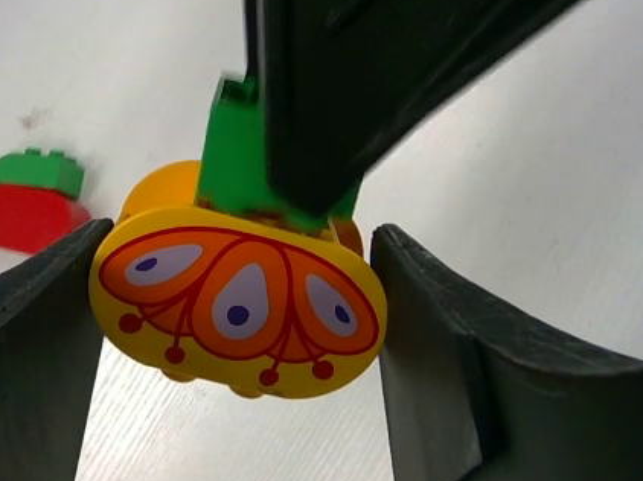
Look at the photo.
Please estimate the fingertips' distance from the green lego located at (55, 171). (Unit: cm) 23.1 cm
